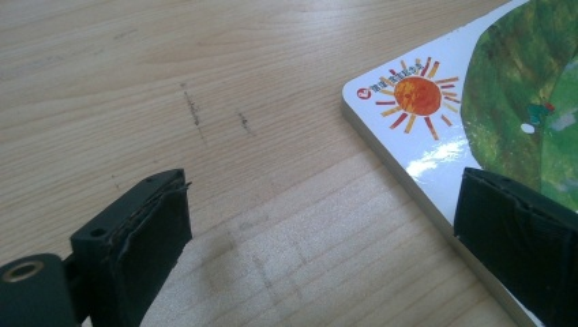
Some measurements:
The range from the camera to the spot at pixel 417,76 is 14.4cm.
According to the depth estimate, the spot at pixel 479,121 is 13.1cm from the camera.
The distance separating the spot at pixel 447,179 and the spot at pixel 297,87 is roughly 8.4cm.
